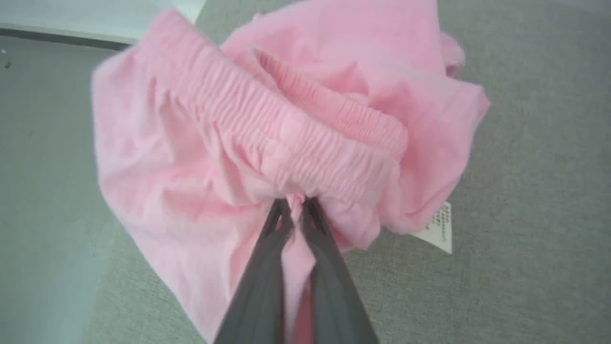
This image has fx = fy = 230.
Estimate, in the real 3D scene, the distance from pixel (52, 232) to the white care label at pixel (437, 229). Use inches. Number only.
33.1

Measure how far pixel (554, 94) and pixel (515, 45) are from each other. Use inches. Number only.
2.7

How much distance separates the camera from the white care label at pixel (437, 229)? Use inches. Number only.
6.6

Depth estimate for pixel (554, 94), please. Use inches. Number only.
8.4

